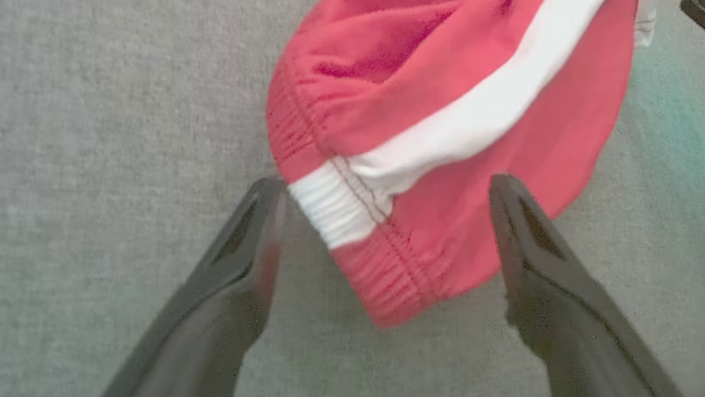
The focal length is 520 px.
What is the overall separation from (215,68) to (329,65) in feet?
0.175

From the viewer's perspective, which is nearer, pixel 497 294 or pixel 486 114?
pixel 486 114

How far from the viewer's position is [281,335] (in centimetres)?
16.1

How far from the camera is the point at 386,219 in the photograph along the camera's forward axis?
135mm

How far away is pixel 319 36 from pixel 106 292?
8.8cm

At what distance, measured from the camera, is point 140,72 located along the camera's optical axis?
160 millimetres

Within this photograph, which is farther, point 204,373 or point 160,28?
point 160,28

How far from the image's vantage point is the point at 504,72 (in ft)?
0.470

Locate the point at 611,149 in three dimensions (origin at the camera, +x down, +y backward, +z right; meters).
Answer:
(-0.026, -0.266, 0.137)

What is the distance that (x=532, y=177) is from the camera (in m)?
0.176

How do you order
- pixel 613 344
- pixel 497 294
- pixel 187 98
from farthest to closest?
pixel 497 294, pixel 187 98, pixel 613 344

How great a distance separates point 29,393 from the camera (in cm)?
12.8

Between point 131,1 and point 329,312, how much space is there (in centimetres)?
11.8

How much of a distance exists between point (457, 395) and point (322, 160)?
0.109m

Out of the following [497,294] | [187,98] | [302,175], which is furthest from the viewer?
[497,294]

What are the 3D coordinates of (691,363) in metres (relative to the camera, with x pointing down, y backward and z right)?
(0.085, -0.260, 0.173)

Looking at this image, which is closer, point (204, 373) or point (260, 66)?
point (204, 373)

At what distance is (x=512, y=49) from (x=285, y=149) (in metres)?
0.074

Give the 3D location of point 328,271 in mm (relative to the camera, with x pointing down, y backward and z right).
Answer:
(23, -173, -8)

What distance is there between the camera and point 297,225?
17.1 centimetres

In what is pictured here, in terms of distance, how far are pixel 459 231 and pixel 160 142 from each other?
3.59 inches

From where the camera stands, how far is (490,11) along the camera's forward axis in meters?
0.156

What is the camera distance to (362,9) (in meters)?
0.149
